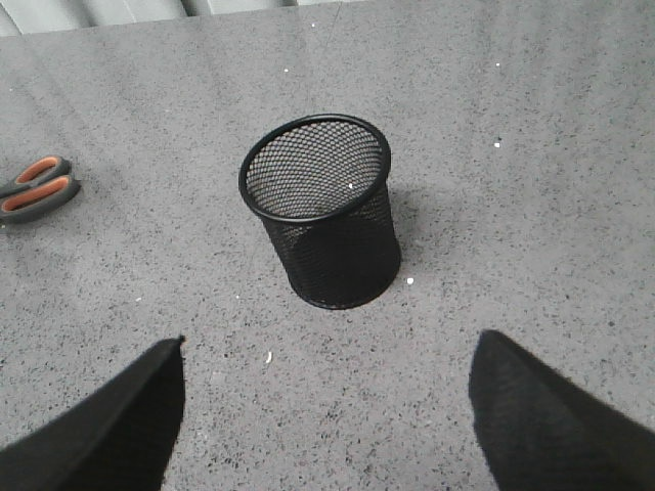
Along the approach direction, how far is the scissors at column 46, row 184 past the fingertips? About 36.1cm
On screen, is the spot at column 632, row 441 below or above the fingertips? Below
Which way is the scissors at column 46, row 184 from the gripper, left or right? Left
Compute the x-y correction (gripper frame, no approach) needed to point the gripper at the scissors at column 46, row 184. Left by 26.0cm, down by 5.0cm
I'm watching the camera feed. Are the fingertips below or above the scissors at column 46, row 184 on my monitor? Below
